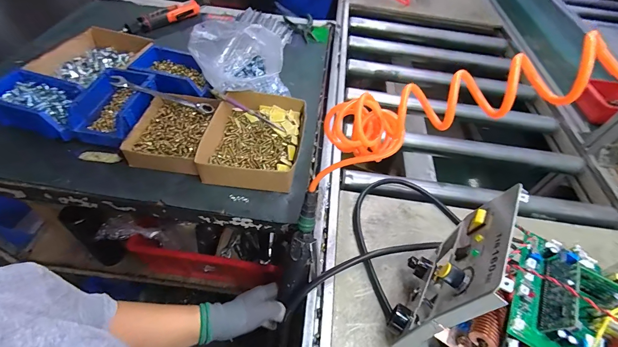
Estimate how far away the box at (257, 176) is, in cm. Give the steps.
Endpoints: (198, 146), (298, 160)
Physical size ~ 19.6 cm
Apparent size = sqrt((298 - 198)**2 + (160 - 146)**2) = 101 px
Focal length ~ 300 px
Depth = focal length * physical size / apparent size = 300 * 19.6 / 101 = 58.2 cm
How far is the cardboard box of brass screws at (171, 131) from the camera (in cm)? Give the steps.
Endpoints: (119, 148), (195, 166)
Physical size ~ 15.2 cm
Apparent size = sqrt((195 - 119)**2 + (166 - 148)**2) = 78 px
Depth = focal length * physical size / apparent size = 300 * 15.2 / 78 = 58.5 cm
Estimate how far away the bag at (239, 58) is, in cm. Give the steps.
Endpoints: (187, 46), (284, 46)
Physical size ~ 19.9 cm
Apparent size = 284 - 187 = 97 px
Depth = focal length * physical size / apparent size = 300 * 19.9 / 97 = 61.5 cm
